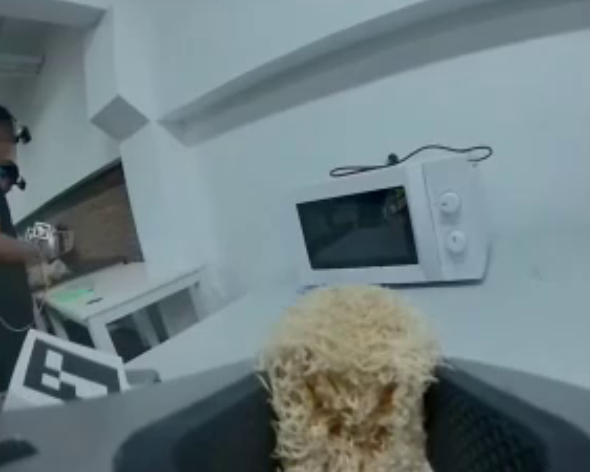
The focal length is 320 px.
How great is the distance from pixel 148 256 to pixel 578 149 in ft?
6.668

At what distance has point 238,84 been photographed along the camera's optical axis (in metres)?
1.237

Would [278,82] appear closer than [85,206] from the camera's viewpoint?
Yes

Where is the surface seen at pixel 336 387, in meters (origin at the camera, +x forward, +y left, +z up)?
(0.088, -0.011, -0.044)

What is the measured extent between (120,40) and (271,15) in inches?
34.04

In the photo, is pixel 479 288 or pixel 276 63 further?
pixel 276 63

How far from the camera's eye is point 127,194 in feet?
7.015

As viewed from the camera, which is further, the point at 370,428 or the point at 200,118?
the point at 200,118

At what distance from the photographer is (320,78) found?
1112mm

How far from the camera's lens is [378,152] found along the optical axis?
1055 mm

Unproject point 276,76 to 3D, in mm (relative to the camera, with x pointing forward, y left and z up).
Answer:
(1220, 95, 654)

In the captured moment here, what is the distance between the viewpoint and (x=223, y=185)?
153.7 centimetres

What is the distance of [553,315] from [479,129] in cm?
69.5

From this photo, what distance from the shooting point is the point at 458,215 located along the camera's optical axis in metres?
0.512

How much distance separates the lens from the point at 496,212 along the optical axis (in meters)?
0.876

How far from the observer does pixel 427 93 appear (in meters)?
0.906

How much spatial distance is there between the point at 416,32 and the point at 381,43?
13.1cm

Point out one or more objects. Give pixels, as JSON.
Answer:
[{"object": "scrubber", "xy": [347, 441]}]
